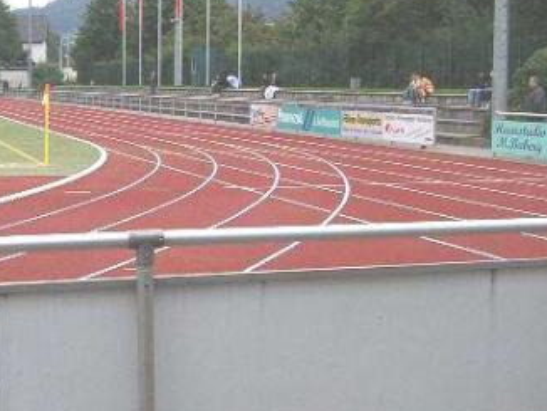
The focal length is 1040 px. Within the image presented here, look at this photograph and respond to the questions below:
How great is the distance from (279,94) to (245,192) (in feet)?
103

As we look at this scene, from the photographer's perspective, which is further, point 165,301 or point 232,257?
point 232,257

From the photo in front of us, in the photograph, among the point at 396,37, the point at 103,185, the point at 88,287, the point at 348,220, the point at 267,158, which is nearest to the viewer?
the point at 88,287

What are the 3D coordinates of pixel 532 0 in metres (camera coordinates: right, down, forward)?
(11.37, -9.00, 45.99)

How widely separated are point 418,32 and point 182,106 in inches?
892

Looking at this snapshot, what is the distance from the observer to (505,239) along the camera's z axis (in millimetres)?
7916

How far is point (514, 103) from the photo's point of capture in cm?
3065

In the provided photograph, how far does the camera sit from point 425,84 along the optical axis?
35.3 metres

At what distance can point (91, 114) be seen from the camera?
56061 mm

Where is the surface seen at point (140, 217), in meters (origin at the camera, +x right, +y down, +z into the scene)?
(-2.00, 0.18, 15.55)

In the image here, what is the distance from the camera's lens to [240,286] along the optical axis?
4.49 m

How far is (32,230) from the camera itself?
14.0 meters

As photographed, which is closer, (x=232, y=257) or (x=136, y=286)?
(x=136, y=286)

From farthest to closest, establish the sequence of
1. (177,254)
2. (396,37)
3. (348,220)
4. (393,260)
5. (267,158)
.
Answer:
(396,37), (267,158), (348,220), (177,254), (393,260)

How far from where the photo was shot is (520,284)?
16.7 ft

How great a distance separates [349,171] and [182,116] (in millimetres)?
27335

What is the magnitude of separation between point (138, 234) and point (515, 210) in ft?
44.0

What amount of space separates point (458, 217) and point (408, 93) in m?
19.5

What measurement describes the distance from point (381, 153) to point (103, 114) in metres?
30.2

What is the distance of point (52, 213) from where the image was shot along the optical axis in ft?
52.0

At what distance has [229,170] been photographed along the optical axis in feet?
77.7

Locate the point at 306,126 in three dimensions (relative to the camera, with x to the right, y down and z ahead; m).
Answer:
(1.15, -2.78, 36.57)

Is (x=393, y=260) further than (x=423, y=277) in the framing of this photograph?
Yes
